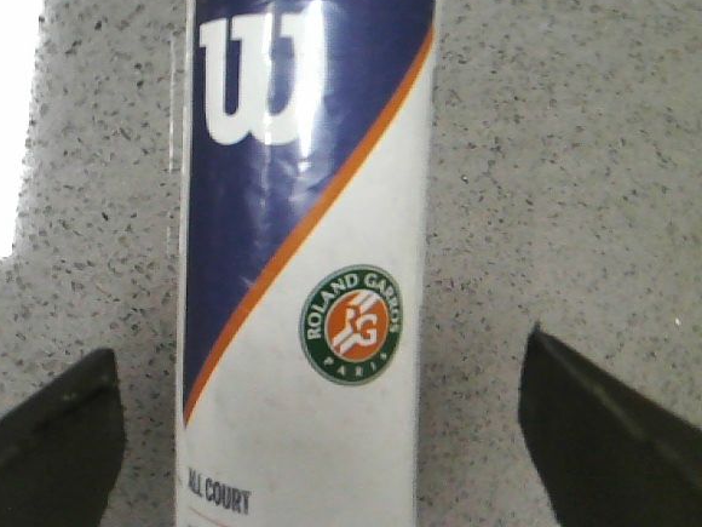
Prompt: Estimate the sideways and vertical offset of the can near (310, 45) from the gripper's line of sight. A rough figure will do. Use a full sentence.
Response: Before approaching the can near (310, 45), the arm must first move 0.00 meters left and 0.06 meters up.

Prompt: What forward advance puts the fingertips level with the can near (310, 45)? A rough figure will do. Use a full sentence.
Response: For the fingertips to be even with the can near (310, 45), the arm must advance 0.04 meters.

